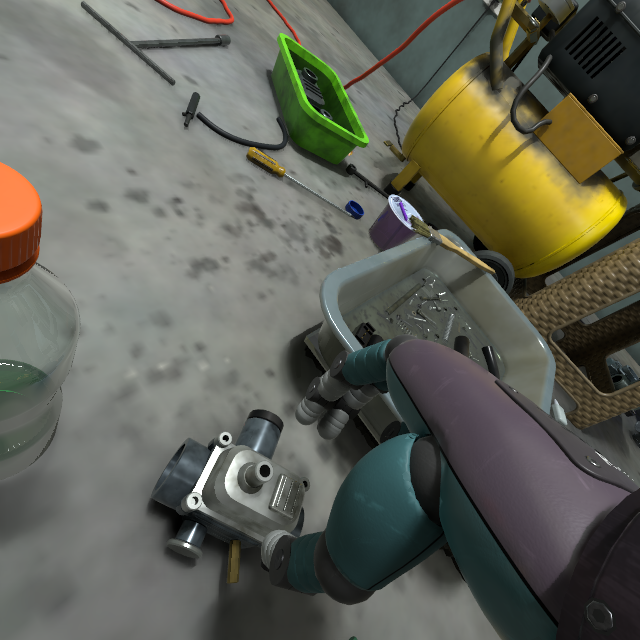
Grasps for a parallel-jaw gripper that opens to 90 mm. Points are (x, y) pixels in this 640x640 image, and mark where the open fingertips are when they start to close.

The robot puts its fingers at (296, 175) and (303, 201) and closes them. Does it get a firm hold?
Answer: Yes

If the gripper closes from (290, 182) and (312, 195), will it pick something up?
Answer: No

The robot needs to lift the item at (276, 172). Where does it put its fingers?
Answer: [[290, 174], [309, 203]]

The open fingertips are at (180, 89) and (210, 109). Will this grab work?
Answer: Yes

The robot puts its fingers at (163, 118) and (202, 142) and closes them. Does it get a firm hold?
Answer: No

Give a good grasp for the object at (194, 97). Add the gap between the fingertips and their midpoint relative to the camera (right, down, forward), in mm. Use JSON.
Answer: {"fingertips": [[173, 97], [209, 118]], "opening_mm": 49, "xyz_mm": [-175, -289, 473]}

